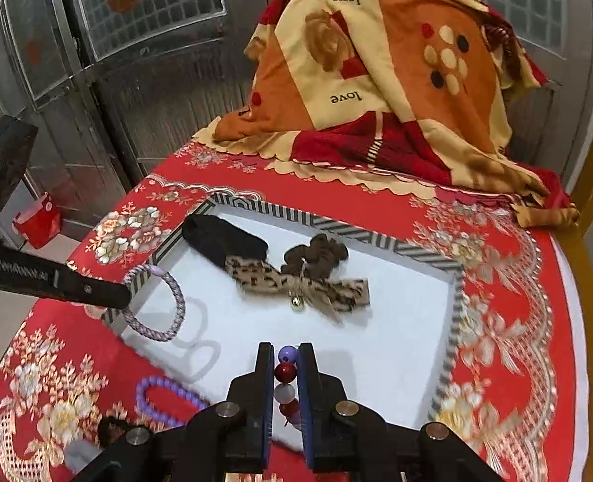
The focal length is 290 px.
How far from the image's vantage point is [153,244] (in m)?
0.39

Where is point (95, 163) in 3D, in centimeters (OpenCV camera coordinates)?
(-98.7, -42.3, 116.8)

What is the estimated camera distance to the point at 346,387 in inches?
9.07

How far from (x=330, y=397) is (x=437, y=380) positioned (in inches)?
7.33

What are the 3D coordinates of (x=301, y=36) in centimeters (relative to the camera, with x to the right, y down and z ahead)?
(1.7, -41.5, 48.1)

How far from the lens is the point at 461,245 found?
13.60 inches

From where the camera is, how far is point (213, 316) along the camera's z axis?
0.29 meters

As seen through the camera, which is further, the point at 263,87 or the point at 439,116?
the point at 263,87

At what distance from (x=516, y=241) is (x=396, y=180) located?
0.22 meters

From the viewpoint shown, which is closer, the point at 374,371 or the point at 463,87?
the point at 374,371

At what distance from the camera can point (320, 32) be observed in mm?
462

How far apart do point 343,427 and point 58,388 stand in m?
0.36

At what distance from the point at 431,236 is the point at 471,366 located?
18.0cm

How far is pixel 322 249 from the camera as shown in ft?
1.00

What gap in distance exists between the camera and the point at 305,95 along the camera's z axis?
526 mm

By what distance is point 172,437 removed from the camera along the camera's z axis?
62 mm

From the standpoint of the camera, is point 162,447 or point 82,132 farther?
point 82,132

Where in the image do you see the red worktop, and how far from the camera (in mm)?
(506, 303), 277 mm
